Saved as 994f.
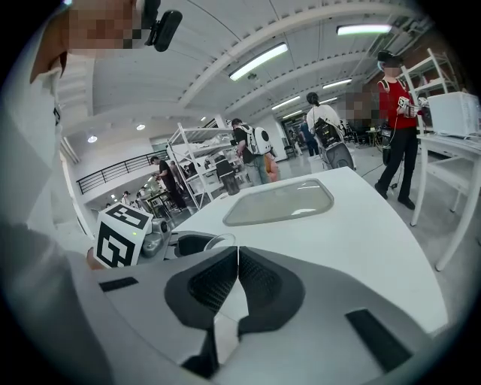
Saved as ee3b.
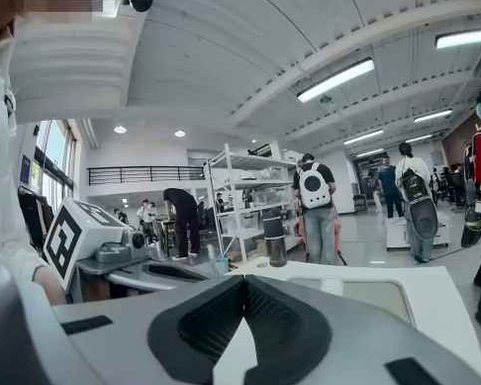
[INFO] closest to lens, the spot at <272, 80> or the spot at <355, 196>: the spot at <272, 80>
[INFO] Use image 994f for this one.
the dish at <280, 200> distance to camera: 0.40 m
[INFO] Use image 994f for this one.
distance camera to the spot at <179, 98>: 2.14 m
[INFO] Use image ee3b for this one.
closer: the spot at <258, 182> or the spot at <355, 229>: the spot at <258, 182>
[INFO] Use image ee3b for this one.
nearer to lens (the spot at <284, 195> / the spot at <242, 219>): the spot at <242, 219>
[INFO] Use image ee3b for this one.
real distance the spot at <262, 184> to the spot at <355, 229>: 2.69 m
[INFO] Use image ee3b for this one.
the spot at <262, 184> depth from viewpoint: 2.77 m
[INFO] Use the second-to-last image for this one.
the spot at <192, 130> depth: 2.00 m
